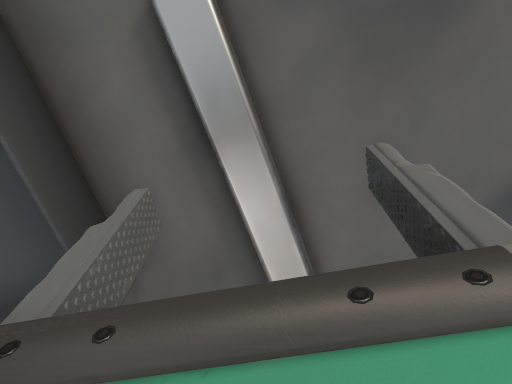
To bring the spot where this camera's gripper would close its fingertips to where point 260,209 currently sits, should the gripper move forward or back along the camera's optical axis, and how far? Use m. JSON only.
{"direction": "forward", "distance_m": 0.033}

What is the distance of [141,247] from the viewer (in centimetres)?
16.3

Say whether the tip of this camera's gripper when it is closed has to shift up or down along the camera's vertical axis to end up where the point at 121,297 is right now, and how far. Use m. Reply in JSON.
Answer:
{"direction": "down", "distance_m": 0.043}

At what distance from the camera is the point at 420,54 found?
7.91 inches

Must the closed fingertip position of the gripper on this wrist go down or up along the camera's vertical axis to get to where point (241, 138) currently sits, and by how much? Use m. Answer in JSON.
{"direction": "up", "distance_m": 0.028}

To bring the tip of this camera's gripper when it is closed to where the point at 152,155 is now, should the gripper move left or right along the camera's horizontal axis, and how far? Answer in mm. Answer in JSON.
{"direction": "left", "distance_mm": 66}

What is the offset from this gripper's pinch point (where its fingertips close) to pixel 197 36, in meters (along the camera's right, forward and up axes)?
(-0.031, -0.003, 0.077)

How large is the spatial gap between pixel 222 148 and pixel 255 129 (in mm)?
22

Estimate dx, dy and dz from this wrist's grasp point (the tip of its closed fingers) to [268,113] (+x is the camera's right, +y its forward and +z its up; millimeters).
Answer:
(6, 29, 45)

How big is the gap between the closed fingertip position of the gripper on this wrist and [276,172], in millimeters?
32

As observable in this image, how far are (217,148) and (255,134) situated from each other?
2.3 centimetres

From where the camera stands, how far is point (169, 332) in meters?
0.07

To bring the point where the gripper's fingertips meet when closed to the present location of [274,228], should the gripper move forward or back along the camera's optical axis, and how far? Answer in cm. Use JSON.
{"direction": "forward", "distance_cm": 3.8}

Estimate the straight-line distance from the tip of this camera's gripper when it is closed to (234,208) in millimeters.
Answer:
57

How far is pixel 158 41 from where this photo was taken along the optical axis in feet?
0.66

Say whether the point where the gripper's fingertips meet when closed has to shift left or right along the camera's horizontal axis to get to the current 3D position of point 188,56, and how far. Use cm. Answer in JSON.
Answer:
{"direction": "left", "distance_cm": 3.6}

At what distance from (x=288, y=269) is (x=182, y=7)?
0.16 metres

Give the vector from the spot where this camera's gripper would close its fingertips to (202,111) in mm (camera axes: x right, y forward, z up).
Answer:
(-31, 11, 42)

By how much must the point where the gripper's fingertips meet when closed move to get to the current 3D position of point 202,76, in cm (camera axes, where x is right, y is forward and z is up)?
(-3.0, 0.4, 5.9)

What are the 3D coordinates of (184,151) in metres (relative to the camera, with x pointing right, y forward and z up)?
(-0.045, 0.225, 0.025)
